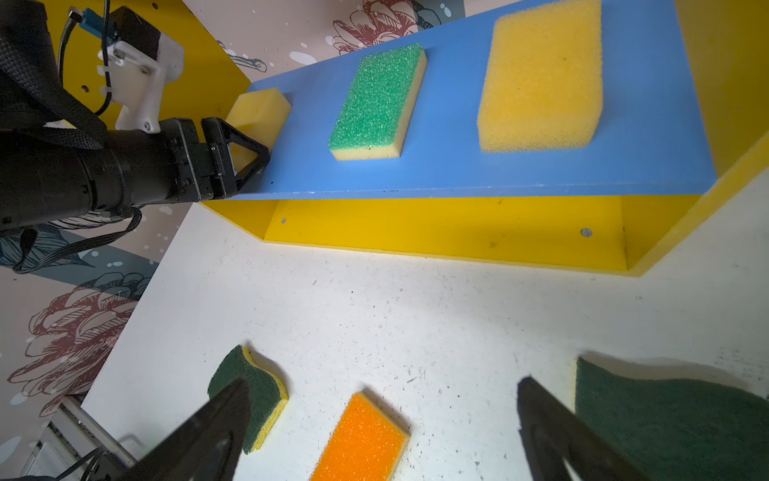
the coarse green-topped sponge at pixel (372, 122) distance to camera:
9.4 inches
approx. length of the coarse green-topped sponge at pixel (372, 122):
4.5 inches
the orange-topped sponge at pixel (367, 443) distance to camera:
10.5 inches
